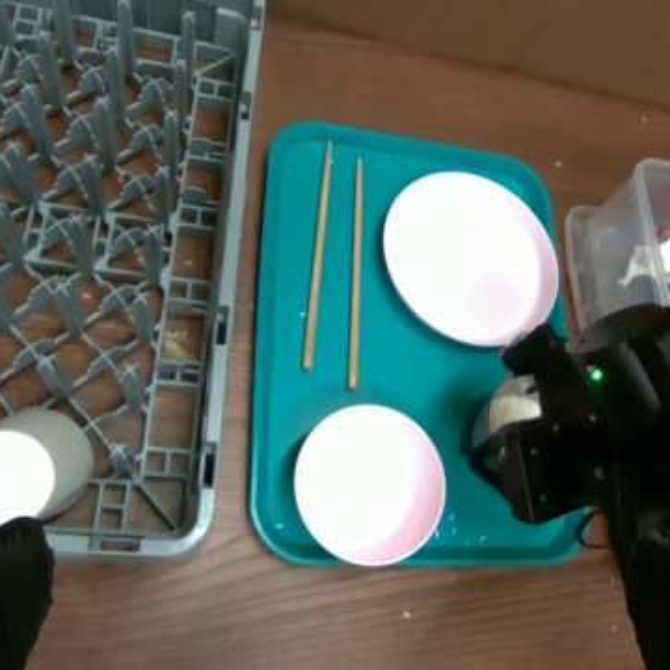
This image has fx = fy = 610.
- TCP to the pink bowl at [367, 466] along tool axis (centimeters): 32
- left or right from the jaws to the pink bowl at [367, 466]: right
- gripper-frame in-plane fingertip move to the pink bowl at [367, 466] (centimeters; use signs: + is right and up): [2, -23]
